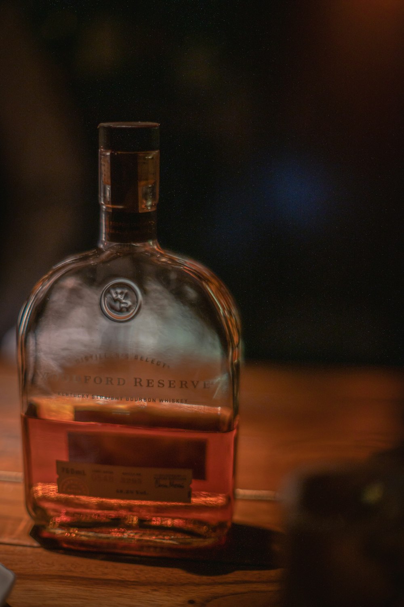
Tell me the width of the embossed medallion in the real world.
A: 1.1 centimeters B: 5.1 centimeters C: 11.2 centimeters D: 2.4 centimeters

D

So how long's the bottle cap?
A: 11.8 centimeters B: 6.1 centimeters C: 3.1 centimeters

C

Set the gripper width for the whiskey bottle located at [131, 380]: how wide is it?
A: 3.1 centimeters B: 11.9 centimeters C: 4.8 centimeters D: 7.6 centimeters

B

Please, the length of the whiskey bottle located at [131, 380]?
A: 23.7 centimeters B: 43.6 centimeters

A

